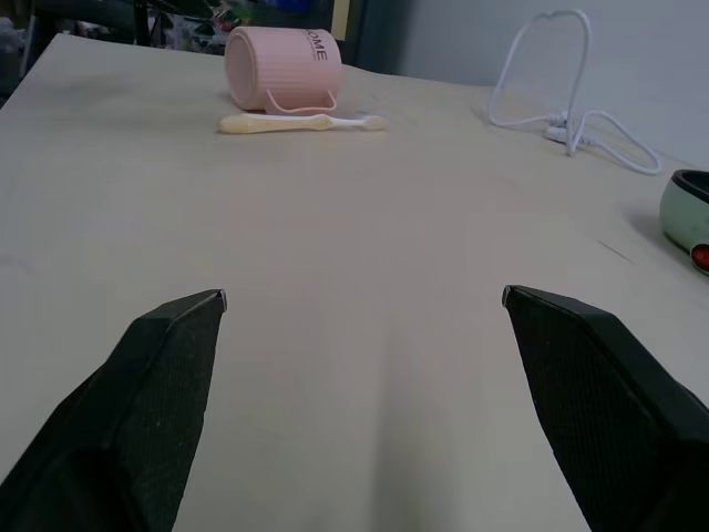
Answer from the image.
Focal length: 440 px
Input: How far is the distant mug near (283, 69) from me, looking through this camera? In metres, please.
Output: 0.411 metres.
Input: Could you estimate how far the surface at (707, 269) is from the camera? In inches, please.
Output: 12.0 inches.
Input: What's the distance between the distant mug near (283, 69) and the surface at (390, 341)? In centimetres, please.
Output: 32.2 centimetres.
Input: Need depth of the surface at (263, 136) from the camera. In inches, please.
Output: 15.2 inches.
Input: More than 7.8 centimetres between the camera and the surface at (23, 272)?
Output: Yes.
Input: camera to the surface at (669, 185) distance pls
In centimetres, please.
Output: 33.7 centimetres.
